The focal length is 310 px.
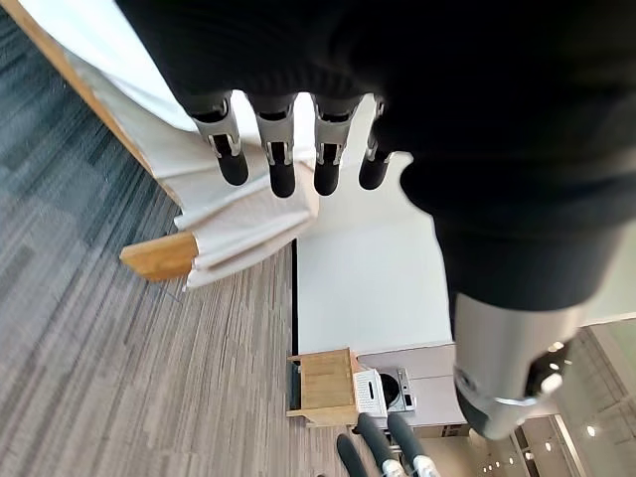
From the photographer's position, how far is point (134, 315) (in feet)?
2.623

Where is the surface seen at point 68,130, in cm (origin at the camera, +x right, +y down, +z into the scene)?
(-59.6, -29.2, 72.2)

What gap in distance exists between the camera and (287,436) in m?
1.526

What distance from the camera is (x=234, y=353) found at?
4.030ft

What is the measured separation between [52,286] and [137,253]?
0.196m

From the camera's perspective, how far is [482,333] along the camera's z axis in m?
0.079

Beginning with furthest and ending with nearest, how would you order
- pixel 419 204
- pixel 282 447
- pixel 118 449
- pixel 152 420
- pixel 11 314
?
pixel 282 447
pixel 152 420
pixel 118 449
pixel 11 314
pixel 419 204

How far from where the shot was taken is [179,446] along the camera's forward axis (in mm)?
861

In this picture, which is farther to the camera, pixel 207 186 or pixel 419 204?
pixel 207 186

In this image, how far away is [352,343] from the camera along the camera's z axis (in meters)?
1.782

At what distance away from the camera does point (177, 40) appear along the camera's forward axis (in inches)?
2.48

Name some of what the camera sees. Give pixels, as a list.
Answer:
- wooden cabinet (324, 385)
- white appliance (392, 382)

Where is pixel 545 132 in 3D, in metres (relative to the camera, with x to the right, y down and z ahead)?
(0.035, -0.020, 0.050)

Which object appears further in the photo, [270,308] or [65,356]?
[270,308]

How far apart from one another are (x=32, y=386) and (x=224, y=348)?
0.646m

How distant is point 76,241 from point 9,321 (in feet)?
0.686

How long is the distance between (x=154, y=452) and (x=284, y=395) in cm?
86.0

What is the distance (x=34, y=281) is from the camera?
584 mm
